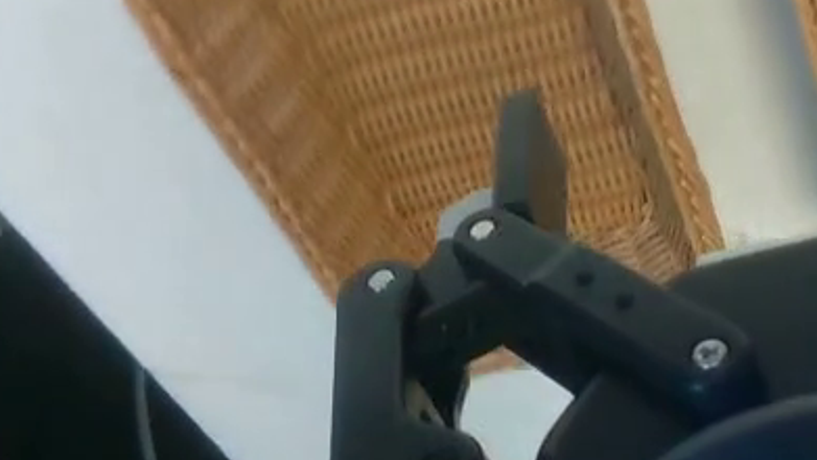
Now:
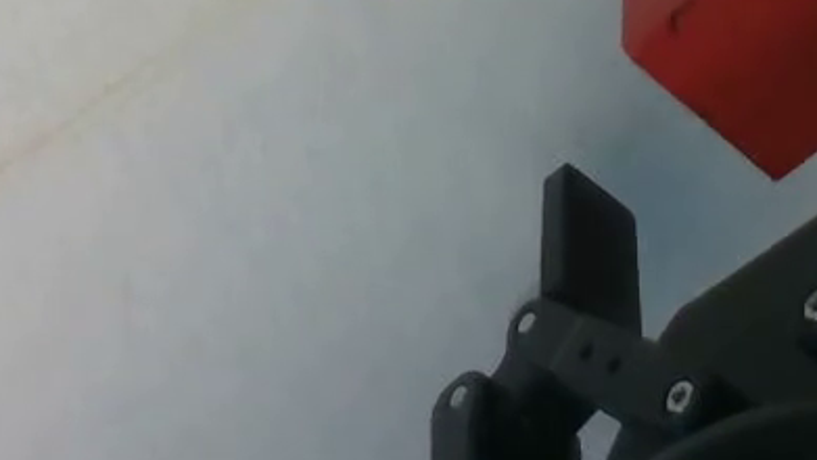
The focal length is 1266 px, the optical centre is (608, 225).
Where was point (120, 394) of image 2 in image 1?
out of view
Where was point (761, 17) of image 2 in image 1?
out of view
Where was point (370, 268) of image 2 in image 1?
out of view
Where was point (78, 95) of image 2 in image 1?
out of view
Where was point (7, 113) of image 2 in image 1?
out of view
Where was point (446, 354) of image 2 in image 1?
out of view
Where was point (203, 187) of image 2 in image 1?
out of view
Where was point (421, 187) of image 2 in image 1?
out of view
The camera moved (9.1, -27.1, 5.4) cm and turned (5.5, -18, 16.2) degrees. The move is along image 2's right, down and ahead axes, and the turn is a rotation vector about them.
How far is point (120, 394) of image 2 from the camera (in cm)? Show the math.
Same point in image 1: out of view, so can't triangulate
Depth by eye ≈ 39.9 cm
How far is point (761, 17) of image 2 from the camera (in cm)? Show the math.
Same point in image 1: out of view, so can't triangulate
Depth by eye ≈ 24.6 cm
